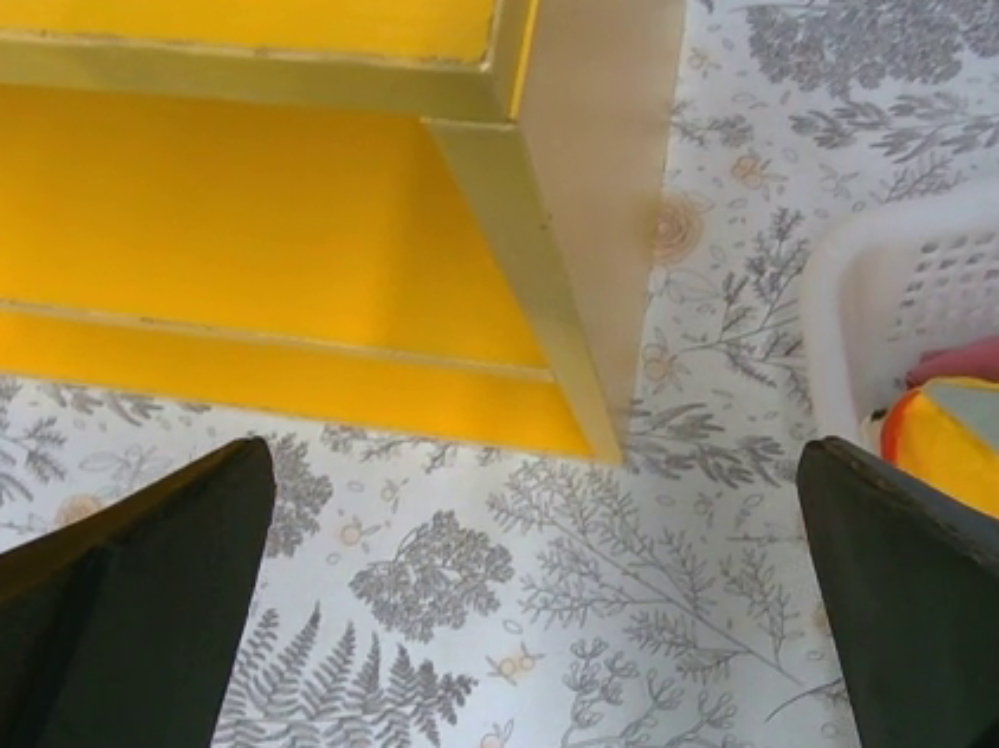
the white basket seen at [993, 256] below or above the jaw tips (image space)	Above
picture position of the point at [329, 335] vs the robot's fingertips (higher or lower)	Higher
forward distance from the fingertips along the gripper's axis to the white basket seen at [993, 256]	173mm
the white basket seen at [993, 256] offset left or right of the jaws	Right 175mm
